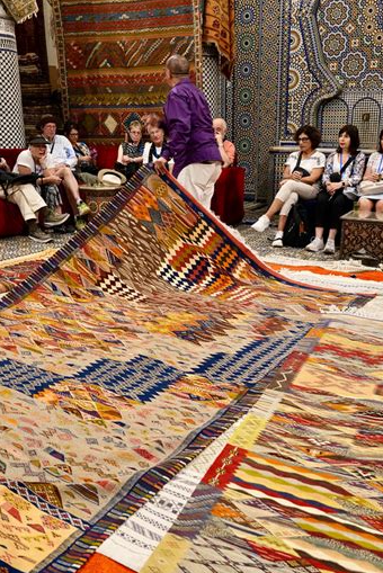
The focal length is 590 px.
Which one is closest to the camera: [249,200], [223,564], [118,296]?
[223,564]

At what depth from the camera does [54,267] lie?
2.48m

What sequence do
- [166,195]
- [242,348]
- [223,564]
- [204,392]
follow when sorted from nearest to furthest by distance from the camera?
[223,564]
[204,392]
[242,348]
[166,195]

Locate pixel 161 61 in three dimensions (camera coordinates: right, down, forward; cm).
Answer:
(-34, -258, 679)

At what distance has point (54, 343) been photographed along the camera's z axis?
1946 mm

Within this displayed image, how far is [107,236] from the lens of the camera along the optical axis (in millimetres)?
2699

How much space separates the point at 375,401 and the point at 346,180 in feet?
13.3

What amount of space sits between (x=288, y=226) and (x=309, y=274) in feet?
6.05

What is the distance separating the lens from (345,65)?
6.59 m

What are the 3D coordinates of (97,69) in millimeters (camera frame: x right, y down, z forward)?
(-1145, -2652, 7240)

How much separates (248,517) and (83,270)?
159 centimetres

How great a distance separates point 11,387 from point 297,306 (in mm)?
1361

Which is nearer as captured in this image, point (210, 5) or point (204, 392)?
point (204, 392)

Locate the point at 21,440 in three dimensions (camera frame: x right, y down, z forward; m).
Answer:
(-0.38, 0.35, 1.34)

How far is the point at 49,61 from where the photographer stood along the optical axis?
7932mm

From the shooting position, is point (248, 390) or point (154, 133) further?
point (154, 133)

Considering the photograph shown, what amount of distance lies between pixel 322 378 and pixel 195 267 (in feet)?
4.20

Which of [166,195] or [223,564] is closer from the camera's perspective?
[223,564]

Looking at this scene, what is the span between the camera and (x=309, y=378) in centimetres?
176

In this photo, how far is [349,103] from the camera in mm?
6621

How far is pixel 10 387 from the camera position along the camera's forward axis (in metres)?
1.60

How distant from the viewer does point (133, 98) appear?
7.11m

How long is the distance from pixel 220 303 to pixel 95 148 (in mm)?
5160
